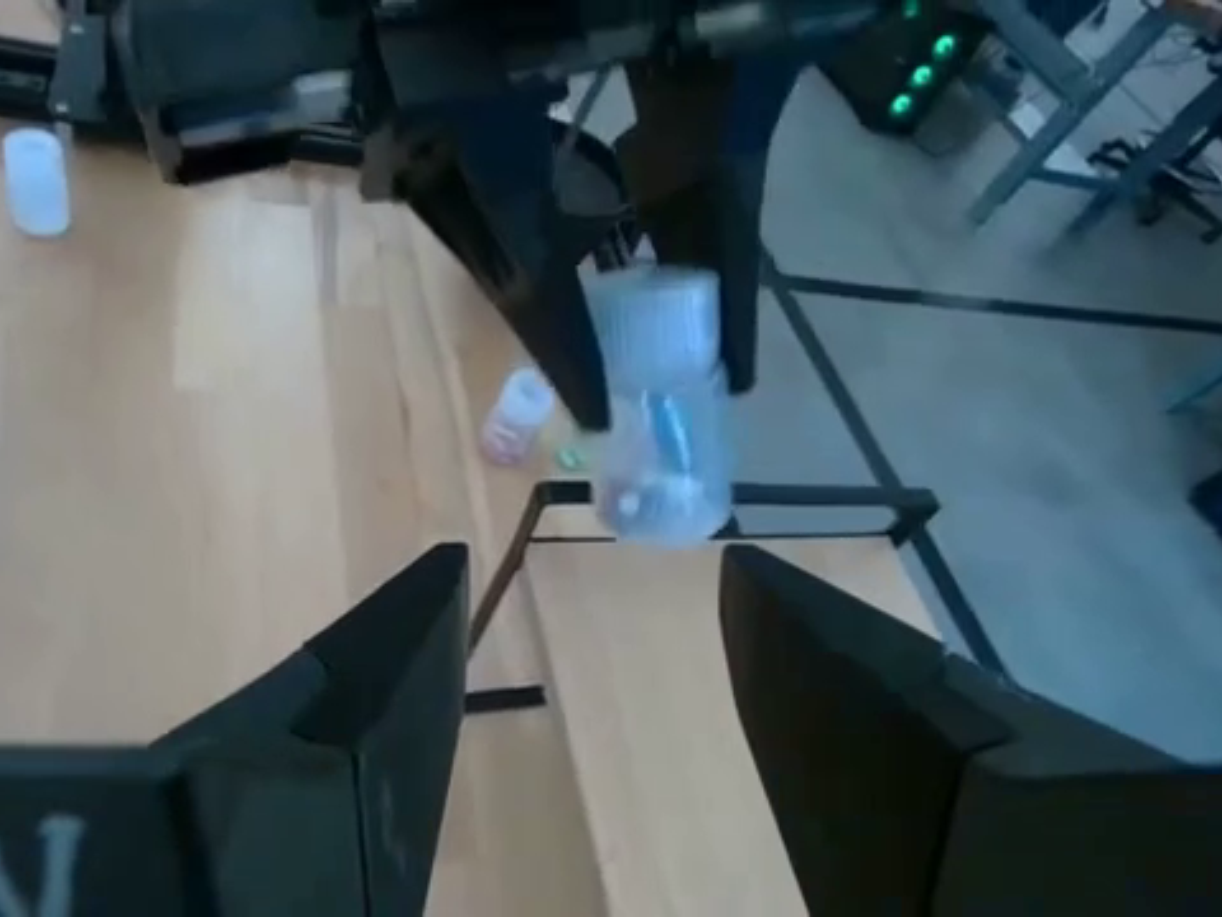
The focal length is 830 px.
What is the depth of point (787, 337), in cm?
228.5
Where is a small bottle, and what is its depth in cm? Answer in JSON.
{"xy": [36, 156], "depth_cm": 50.5}
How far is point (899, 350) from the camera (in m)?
2.413
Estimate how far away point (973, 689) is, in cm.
7.0
